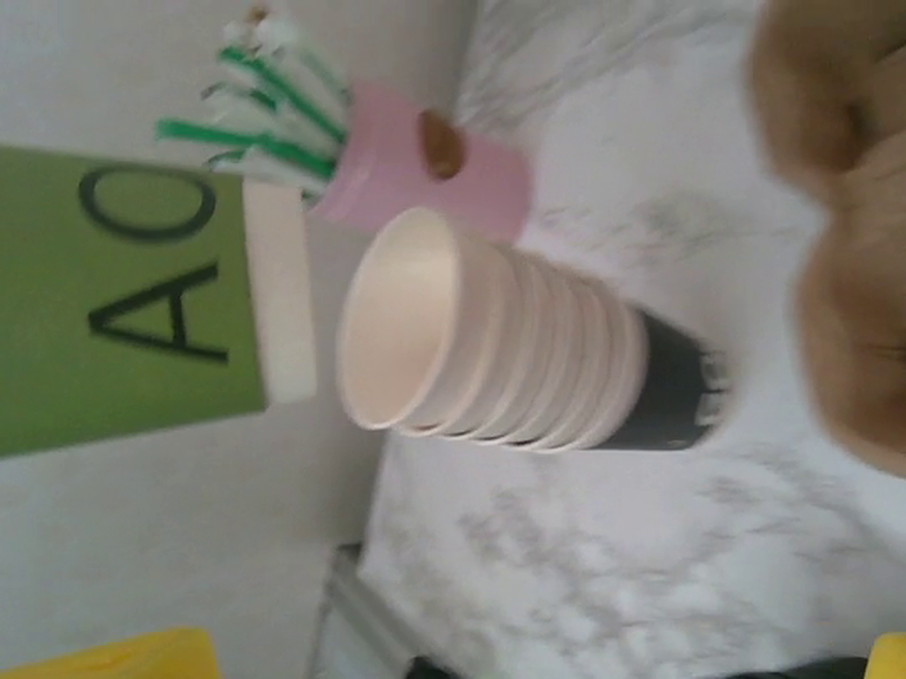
Input: What is the separation between the fingertips and the pink holder in metres?
Output: 0.435 m
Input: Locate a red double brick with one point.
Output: not in frame
